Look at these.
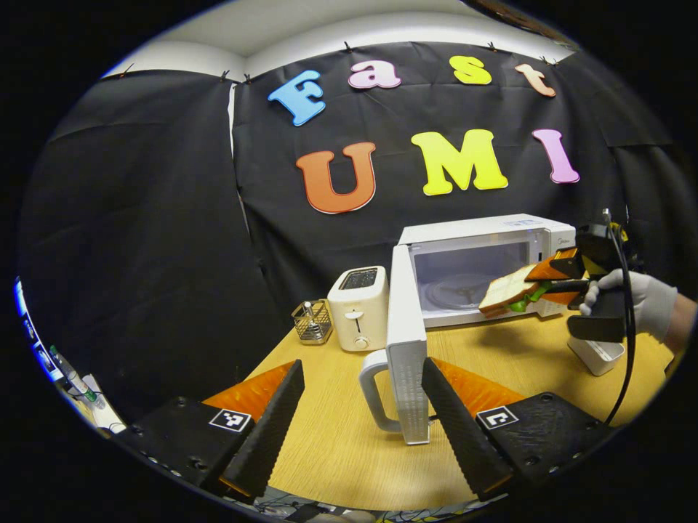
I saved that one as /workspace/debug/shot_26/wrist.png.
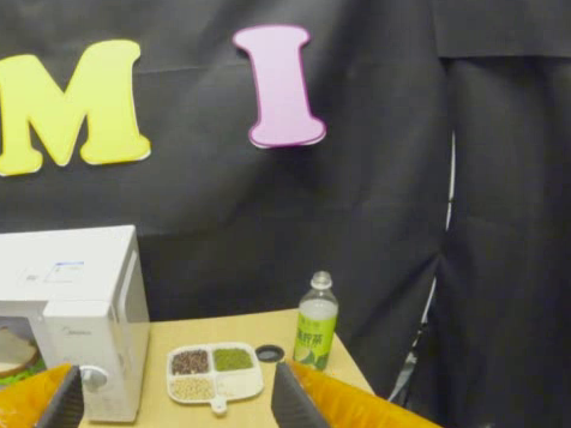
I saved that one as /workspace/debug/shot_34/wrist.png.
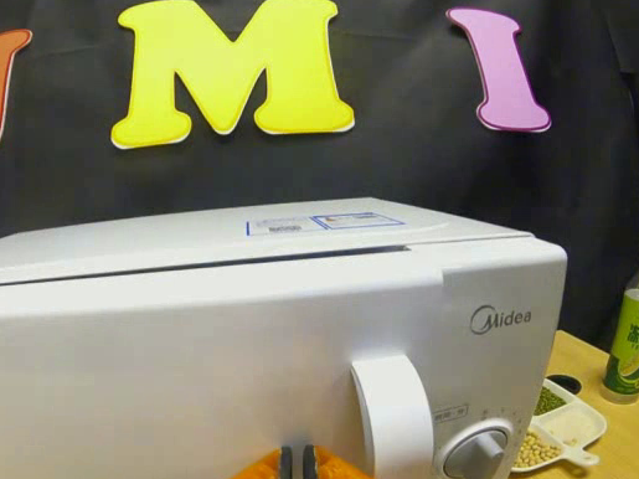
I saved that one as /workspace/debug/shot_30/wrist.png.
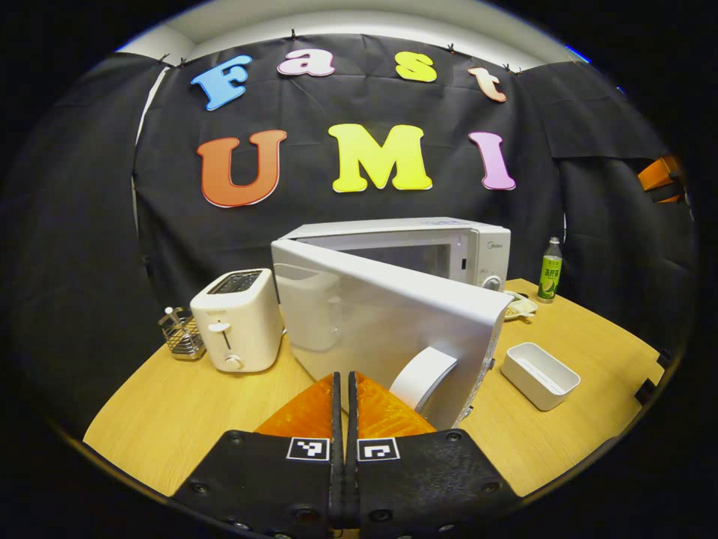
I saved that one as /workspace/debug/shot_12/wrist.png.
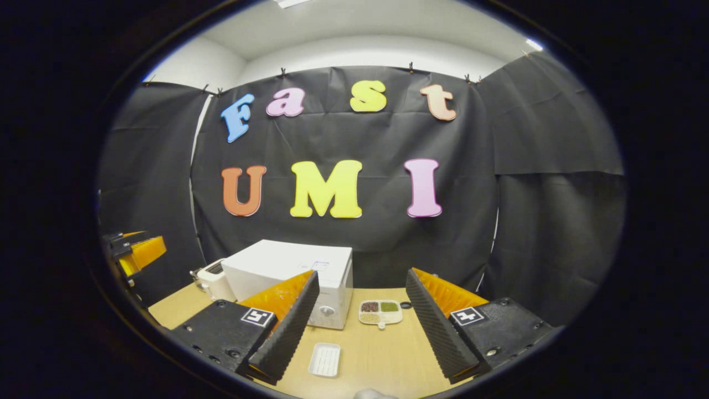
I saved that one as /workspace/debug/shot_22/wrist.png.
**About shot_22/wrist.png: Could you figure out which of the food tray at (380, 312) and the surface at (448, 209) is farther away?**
the surface at (448, 209)

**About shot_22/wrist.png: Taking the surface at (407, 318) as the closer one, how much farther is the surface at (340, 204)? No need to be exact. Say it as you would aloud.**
thirty-six centimetres

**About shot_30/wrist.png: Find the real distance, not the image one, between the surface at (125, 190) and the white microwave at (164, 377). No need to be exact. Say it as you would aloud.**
forty-seven centimetres

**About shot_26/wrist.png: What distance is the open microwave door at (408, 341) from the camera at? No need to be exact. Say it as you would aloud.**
fifteen centimetres

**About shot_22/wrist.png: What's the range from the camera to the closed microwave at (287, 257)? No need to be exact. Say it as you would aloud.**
fifty-eight centimetres

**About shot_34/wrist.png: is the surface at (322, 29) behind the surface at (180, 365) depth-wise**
yes

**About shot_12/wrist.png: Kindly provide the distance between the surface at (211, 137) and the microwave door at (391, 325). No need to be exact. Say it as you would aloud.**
eighty-eight centimetres

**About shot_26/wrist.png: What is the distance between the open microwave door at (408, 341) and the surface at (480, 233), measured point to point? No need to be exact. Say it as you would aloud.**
thirty-eight centimetres

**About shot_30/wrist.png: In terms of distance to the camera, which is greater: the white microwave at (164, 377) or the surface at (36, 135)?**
the surface at (36, 135)

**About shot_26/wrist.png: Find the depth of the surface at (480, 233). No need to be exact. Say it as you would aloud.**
forty-two centimetres

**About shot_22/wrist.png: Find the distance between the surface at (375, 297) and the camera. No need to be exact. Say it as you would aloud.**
sixty-eight centimetres

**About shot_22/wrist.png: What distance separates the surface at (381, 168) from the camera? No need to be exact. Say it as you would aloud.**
eighty-four centimetres

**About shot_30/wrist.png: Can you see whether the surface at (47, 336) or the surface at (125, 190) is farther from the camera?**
the surface at (125, 190)

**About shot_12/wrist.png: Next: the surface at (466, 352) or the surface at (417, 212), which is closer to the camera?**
the surface at (466, 352)

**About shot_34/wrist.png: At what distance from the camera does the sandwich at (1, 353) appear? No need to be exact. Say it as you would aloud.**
forty-eight centimetres

